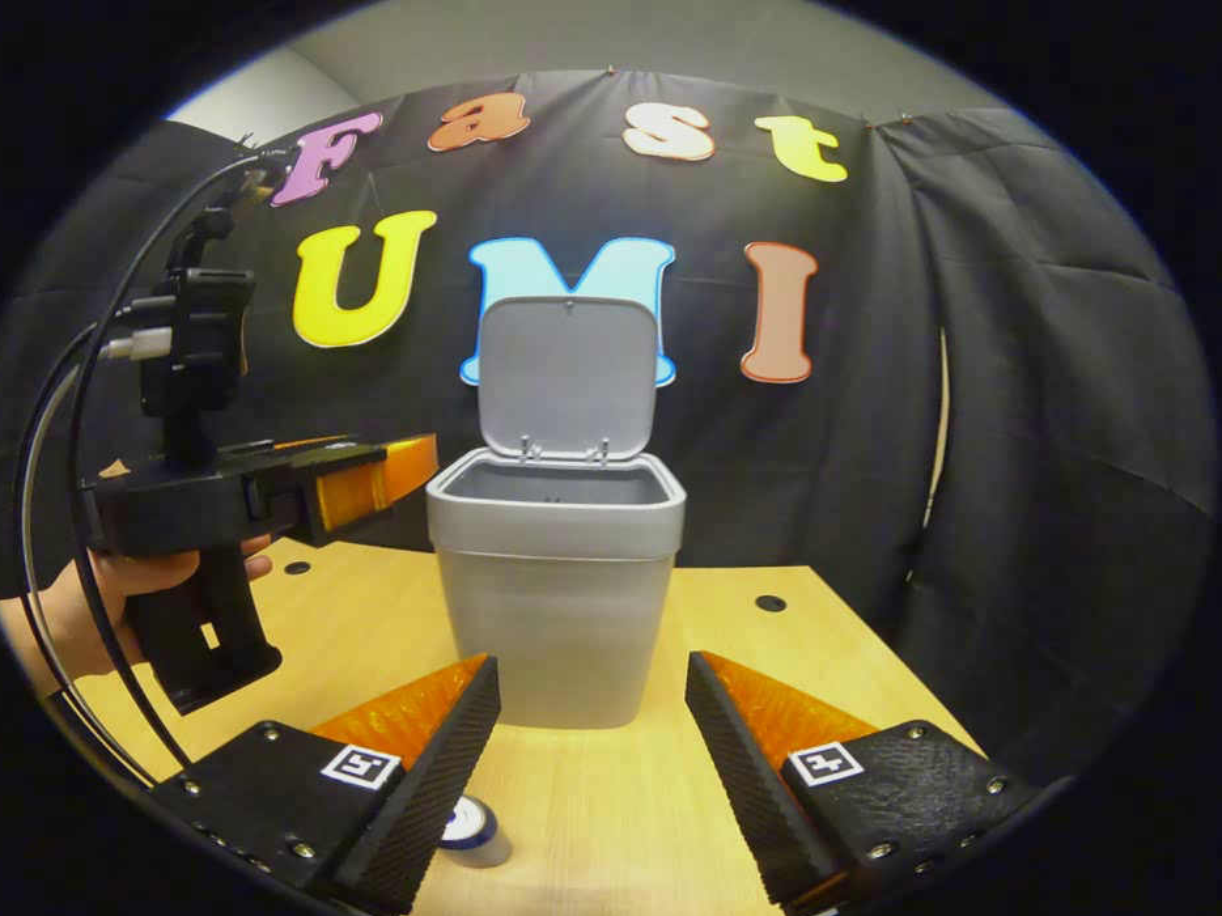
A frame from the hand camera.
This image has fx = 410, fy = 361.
[request] Confirm or deny: the white bin is wider than 0.078 metres. Return a boolean.
[reply] True
[request] Work out how far the white bin is from the camera's viewpoint. (in meters) Roughly is fine.
[reply] 0.44 metres
